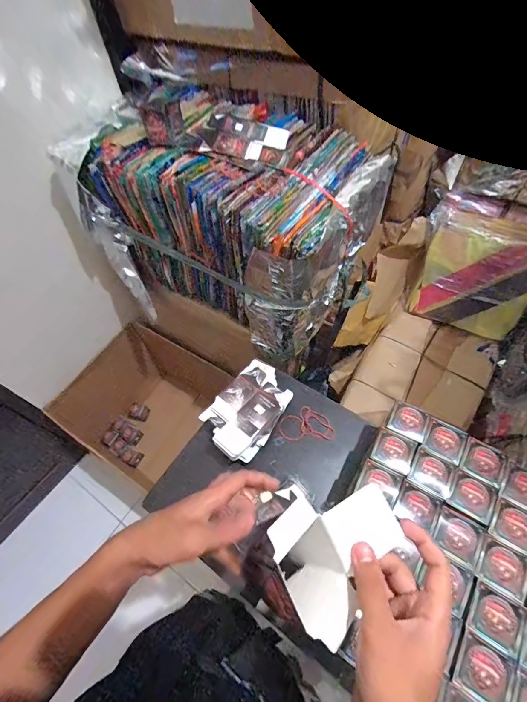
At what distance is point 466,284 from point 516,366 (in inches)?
12.31

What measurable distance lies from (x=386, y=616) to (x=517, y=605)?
0.296m

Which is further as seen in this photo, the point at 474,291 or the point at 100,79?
the point at 474,291

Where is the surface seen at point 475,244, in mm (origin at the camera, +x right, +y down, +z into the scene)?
(676, -340, 1045)

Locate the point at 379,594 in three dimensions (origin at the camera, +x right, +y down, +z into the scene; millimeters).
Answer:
(95, 199, 268)

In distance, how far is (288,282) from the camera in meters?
0.641

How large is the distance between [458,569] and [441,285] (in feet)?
3.211

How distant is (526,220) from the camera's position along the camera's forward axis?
1.098 meters

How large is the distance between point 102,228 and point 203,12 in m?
0.515

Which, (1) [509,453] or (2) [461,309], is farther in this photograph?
(2) [461,309]

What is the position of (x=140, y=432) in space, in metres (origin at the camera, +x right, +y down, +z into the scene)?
(-0.534, 0.355, 1.419)

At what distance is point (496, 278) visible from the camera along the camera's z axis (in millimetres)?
1091

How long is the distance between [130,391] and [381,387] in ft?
3.376

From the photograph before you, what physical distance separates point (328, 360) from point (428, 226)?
0.646 metres

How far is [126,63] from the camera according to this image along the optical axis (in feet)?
2.677

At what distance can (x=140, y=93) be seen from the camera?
85.7cm

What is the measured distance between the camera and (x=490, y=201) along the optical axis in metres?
1.126

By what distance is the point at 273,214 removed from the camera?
1.907ft

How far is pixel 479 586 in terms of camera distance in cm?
42.9

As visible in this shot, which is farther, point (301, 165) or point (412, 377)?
point (412, 377)

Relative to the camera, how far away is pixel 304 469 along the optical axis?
0.664 metres

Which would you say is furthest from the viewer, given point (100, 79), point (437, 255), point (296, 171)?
point (437, 255)

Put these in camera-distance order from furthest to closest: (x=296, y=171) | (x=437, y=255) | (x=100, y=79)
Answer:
(x=437, y=255) > (x=100, y=79) > (x=296, y=171)
